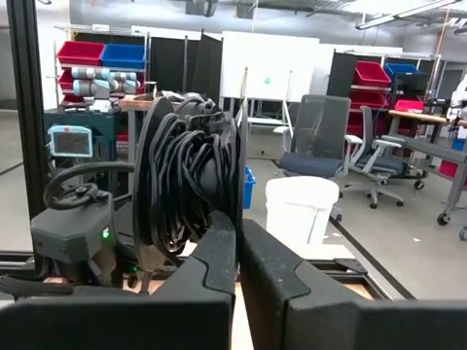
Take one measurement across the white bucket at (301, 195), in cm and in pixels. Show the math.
Physical size ≈ 38.0 cm
Edges: (268, 212), (331, 210)
Size in pixels = sqrt((331 - 268)^2 + (212 - 210)^2) = 63 px
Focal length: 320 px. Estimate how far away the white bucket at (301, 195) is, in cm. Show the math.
Depth = focal length * physical size / size in pixels = 320 * 38.0 / 63 = 193.0 cm
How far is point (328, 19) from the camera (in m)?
5.176
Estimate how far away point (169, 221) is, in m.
0.122
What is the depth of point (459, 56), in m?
5.092
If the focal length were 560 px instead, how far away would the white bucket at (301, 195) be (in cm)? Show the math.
Depth = focal length * physical size / size in pixels = 560 * 38.0 / 63 = 337.8 cm
